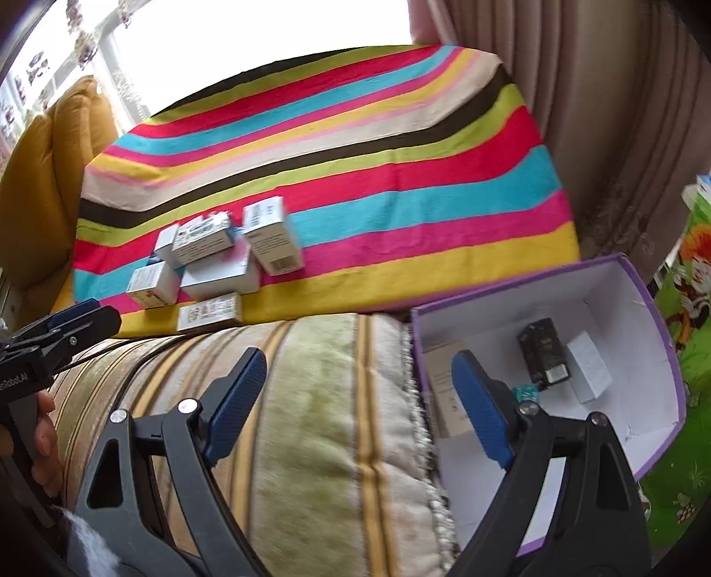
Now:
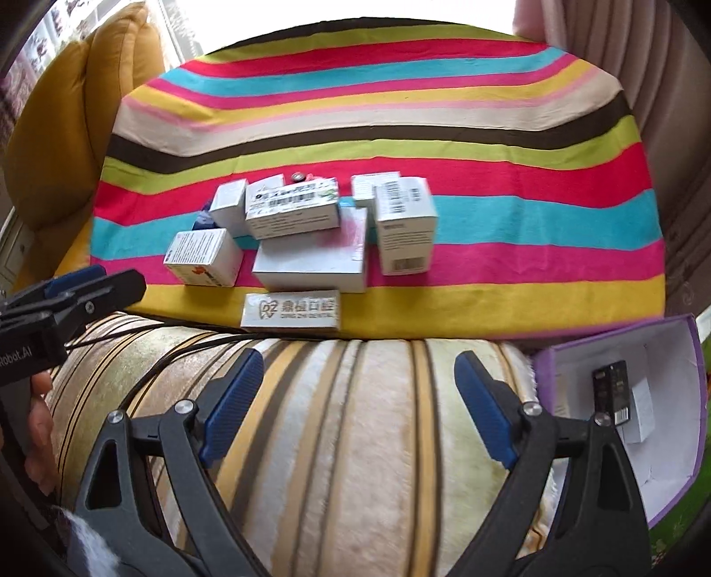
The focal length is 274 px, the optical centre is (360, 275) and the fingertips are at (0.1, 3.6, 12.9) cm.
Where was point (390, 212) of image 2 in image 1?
[251, 226]
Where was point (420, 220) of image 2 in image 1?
[269, 227]
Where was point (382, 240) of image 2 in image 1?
[253, 248]
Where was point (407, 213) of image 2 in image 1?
[260, 224]
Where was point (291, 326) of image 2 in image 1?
[207, 323]
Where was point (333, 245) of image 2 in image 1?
[230, 259]
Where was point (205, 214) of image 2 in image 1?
[155, 254]
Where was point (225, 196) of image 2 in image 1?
[165, 237]
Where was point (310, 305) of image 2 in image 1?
[218, 306]
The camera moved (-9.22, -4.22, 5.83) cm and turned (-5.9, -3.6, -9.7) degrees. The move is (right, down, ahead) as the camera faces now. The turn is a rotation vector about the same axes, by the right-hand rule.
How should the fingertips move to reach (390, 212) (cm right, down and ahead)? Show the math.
Same point in image 1: (251, 226)
Lens distortion: too large to triangulate
Depth by eye: about 17.0 cm
Right of the camera = (x - centre x) * depth / focal length = (390 - 360) * 17.0 / 274 = 1.9 cm
Down from the camera = (y - centre y) * depth / focal length = (212 - 275) * 17.0 / 274 = -3.9 cm
From the fingertips = (right, down, depth) - fingertips = (1.9, -3.9, 17.0) - (0.1, 3.6, 12.9) = (1.8, -7.5, 4.1) cm
If I closed now, would that point be between the fingertips? no
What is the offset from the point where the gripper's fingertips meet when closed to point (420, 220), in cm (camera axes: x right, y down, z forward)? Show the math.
Same point in image 1: (269, 227)
Lens distortion: small
Without the rotation = (269, 227) rotated by (5.9, 3.6, 9.7) degrees = (297, 185)
Disparity in x = 297 - 420 = -123 px
Pixels from centre = 297 - 360 = -63 px
Depth = (focal length * move right - pixels from centre * move ahead) / disparity = (274 * (-9.22) - (-63) * 5.83) / (-123) = (-2526.28 - (-367.29)) / (-123) = -2158.99 / (-123) = 17.6 cm
Right of the camera = (x - centre x) * depth / focal length = (420 - 360) * 17.6 / 274 = 3.9 cm
Down from the camera = (y - centre y) * depth / focal length = (220 - 275) * 17.6 / 274 = -3.5 cm
From the fingertips = (right, down, depth) - fingertips = (3.9, -3.5, 17.6) - (0.1, 3.6, 12.9) = (3.8, -7.1, 4.7) cm
If I closed now, would that point be between the fingertips? no
